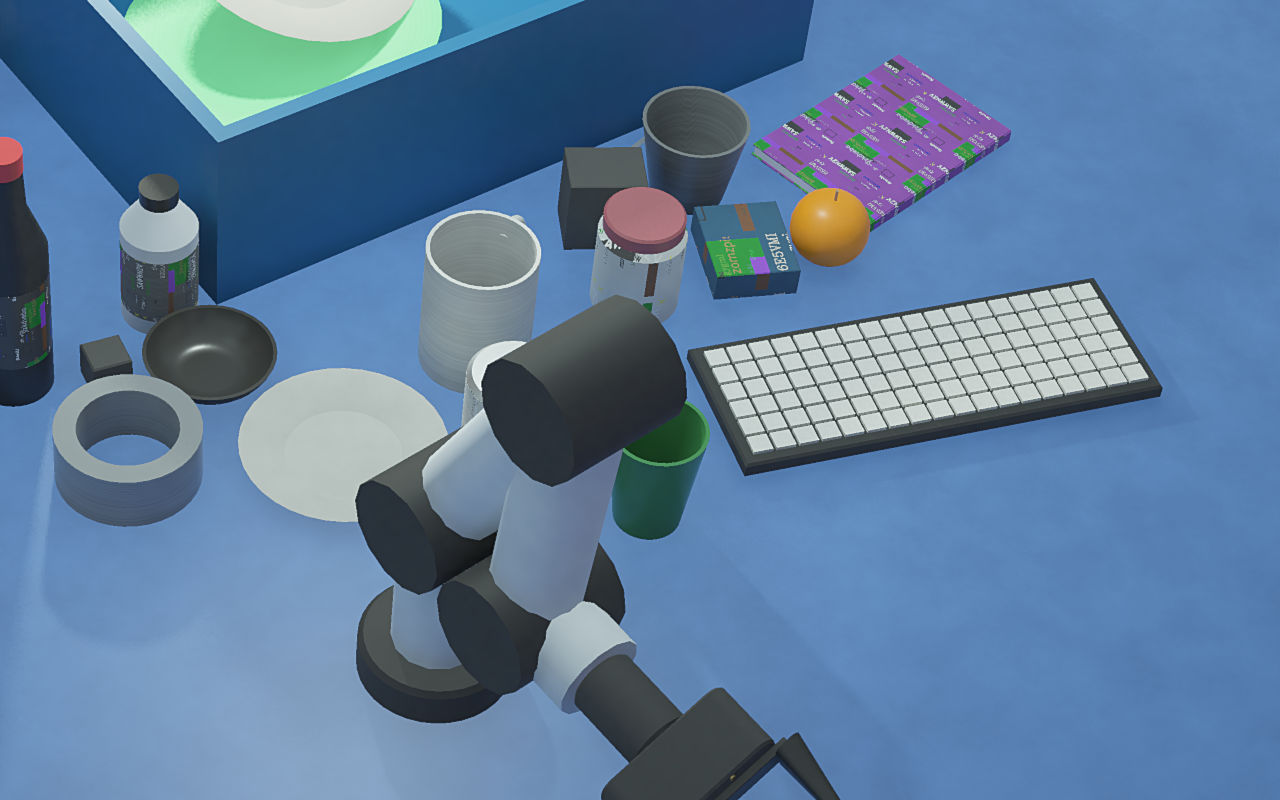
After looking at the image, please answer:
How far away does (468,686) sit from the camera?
84.09 inches

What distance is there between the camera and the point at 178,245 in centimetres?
233.0

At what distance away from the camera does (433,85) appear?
241.2cm

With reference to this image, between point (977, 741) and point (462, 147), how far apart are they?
2.158ft

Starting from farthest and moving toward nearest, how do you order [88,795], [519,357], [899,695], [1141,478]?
[1141,478], [899,695], [88,795], [519,357]

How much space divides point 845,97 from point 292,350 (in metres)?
0.567

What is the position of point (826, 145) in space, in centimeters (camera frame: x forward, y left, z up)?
(261.2, -15.8, 21.6)

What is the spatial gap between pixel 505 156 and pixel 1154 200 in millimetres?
559

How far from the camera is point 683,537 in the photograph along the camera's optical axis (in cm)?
230.0

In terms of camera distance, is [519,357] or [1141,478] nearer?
[519,357]

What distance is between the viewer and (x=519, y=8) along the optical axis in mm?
2710

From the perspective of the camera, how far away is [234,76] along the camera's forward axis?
2.548 m

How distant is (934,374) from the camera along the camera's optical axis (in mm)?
2427

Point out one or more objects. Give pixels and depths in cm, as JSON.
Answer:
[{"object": "jar", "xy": [641, 250], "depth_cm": 238.6}, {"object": "mug", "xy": [475, 291], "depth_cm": 230.1}]

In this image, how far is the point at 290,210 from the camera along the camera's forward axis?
2401mm

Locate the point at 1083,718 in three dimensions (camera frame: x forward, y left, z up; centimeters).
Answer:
(221.9, -32.0, -23.0)

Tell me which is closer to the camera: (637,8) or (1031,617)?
(1031,617)

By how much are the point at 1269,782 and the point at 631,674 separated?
505 mm
